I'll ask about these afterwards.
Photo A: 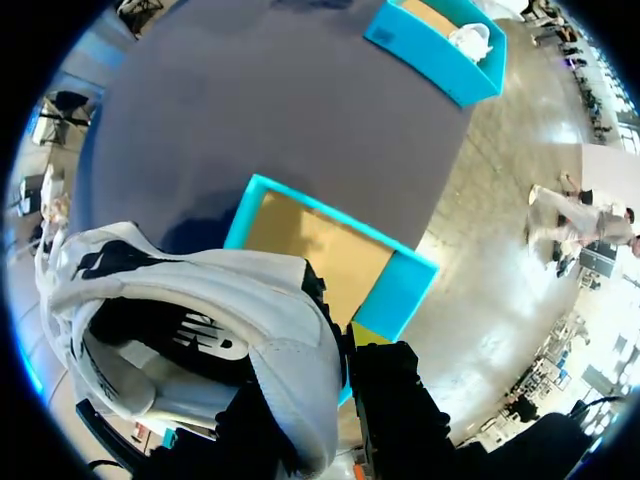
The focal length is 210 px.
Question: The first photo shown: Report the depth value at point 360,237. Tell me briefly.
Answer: Around 41.0 centimetres.

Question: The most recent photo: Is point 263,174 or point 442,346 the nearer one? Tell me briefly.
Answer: Point 263,174, by the look of it.

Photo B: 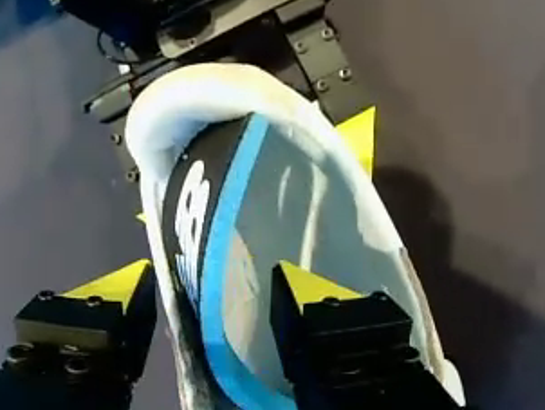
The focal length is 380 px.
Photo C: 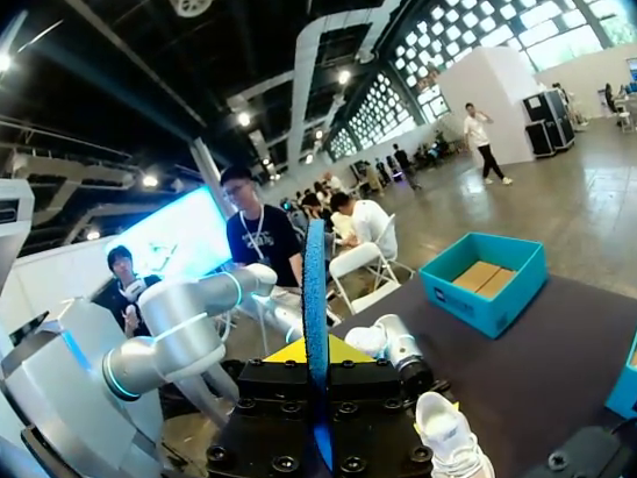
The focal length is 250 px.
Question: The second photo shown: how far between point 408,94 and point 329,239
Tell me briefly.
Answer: That's roughly 10.8 centimetres.

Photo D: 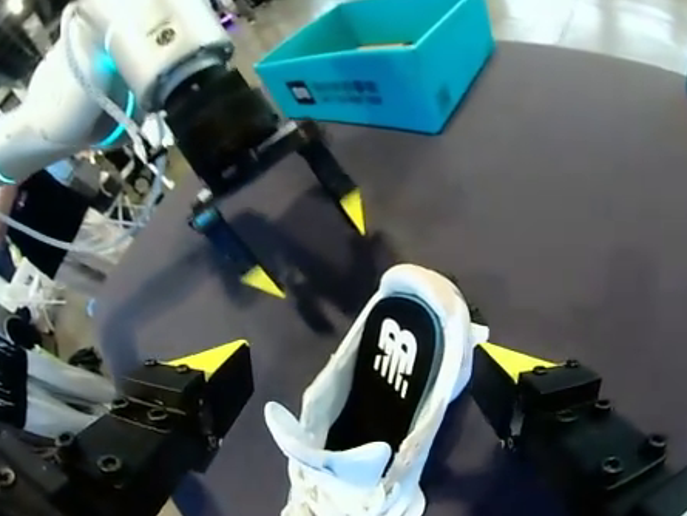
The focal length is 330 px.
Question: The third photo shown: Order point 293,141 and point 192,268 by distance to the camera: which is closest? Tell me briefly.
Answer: Point 192,268.

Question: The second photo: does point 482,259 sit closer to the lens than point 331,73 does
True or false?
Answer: False

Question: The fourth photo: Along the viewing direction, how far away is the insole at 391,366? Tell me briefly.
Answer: Its depth is about 23.1 centimetres.

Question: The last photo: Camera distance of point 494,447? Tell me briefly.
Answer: Maybe 22.1 centimetres.

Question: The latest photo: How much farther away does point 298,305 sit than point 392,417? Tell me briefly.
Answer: That's about 15.9 centimetres.

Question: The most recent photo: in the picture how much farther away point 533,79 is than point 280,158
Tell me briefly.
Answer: Looks like 16.0 centimetres.

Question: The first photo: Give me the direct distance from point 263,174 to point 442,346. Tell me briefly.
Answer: Close to 218.2 centimetres.

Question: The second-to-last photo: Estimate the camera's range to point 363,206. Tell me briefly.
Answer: Somewhere near 234.8 centimetres.

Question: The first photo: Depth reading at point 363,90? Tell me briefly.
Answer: It's roughly 33.8 centimetres from the lens.

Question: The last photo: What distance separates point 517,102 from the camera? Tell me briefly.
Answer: Depth: 39.8 centimetres.

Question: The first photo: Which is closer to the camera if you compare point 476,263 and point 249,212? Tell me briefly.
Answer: I'd say point 249,212.

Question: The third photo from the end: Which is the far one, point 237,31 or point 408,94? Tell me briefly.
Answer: Point 408,94 lies farther out.

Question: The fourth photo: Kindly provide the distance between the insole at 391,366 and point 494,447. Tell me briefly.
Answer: Just about 12.3 centimetres.

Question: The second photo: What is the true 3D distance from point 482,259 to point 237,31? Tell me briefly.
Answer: Looks like 17.7 centimetres.

